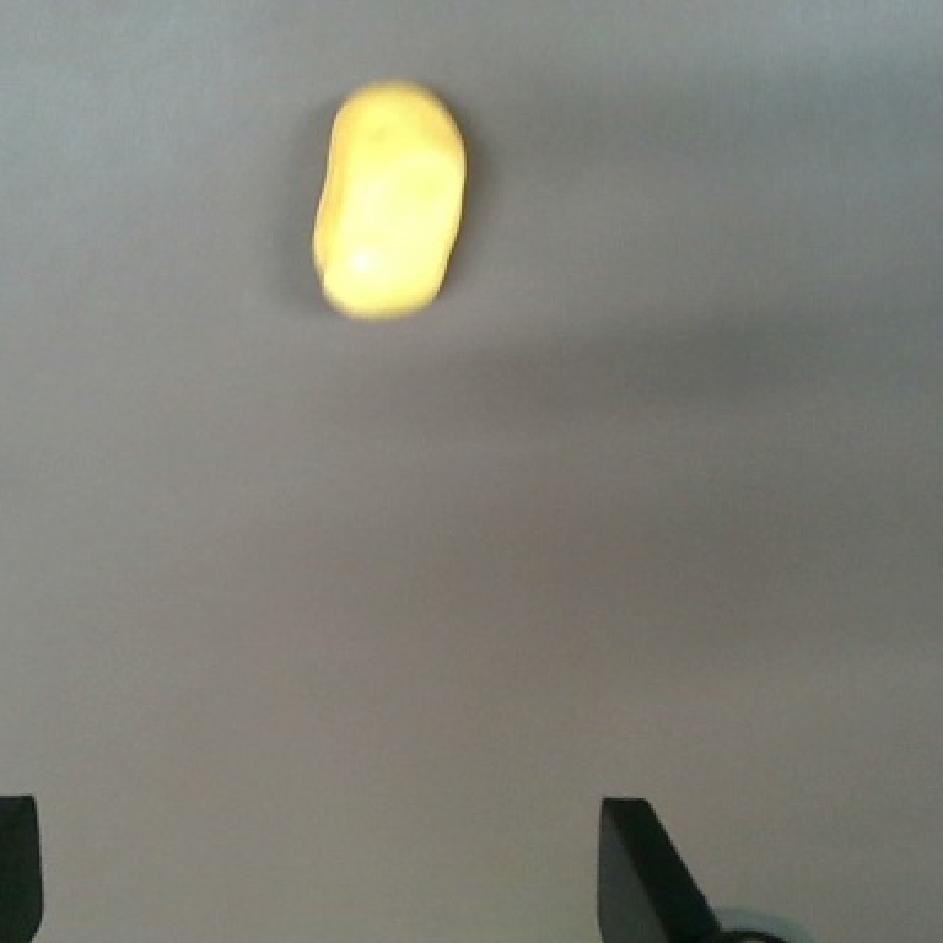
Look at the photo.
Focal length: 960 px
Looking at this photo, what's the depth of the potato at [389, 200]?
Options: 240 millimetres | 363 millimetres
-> 363 millimetres
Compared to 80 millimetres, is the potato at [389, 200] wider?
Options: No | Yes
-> No
